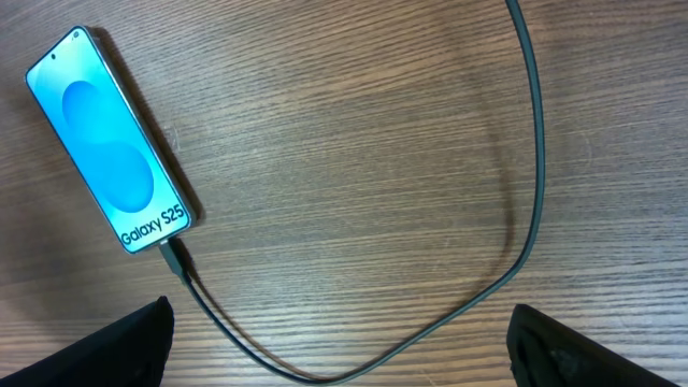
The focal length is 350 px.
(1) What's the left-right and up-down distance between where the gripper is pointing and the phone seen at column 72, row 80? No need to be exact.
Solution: Just 18 centimeters to the left and 4 centimeters up.
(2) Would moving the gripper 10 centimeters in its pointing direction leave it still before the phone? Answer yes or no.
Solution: yes
